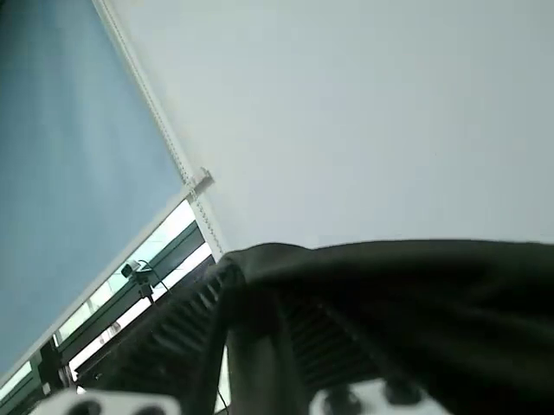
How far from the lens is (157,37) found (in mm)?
790

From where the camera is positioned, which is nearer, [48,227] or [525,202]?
[525,202]

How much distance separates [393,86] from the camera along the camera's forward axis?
55.2 centimetres

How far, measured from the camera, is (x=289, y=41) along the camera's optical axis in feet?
2.12

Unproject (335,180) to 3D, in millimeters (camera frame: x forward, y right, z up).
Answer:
(572, 87, 41)

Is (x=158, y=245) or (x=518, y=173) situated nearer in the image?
(x=518, y=173)

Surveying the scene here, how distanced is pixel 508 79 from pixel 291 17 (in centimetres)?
34.8

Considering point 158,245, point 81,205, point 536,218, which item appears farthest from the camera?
point 81,205

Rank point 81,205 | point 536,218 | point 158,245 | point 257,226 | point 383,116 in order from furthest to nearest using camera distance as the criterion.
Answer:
point 81,205
point 158,245
point 257,226
point 383,116
point 536,218

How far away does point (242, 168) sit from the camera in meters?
0.64

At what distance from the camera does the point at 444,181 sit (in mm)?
517

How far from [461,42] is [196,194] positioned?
1.470 ft

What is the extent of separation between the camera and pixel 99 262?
761 mm

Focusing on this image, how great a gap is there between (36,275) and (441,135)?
83.2 cm

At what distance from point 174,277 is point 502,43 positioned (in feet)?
2.00

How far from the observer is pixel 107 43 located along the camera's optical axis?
2.914 feet

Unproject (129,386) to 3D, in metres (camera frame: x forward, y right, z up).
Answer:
(0.081, -0.030, -0.037)

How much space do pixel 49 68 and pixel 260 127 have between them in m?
0.67

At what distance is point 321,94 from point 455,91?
0.619 ft

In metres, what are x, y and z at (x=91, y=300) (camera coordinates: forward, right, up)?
(0.749, -0.353, -0.176)

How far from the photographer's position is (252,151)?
63.9 cm

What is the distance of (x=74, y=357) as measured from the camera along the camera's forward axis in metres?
0.77

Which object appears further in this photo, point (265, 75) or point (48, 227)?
point (48, 227)
